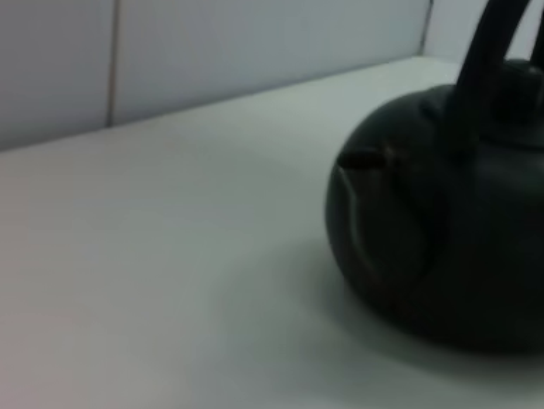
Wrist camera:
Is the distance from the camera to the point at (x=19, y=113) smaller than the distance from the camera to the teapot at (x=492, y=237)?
Nope.

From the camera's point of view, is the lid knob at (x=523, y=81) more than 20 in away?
Nope.

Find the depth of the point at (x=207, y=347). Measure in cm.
About 31.9 cm.

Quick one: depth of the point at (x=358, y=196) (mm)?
About 284 mm.

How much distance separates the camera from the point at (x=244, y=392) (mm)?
About 296 mm.

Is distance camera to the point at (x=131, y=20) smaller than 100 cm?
Yep.

